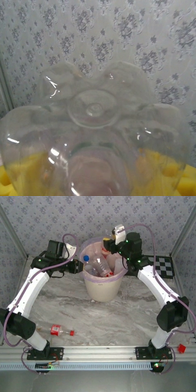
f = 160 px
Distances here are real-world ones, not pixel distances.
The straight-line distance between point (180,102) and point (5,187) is 360 millimetres.
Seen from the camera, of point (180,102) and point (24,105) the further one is point (24,105).
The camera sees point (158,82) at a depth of 353 millimetres.
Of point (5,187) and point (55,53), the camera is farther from point (55,53).
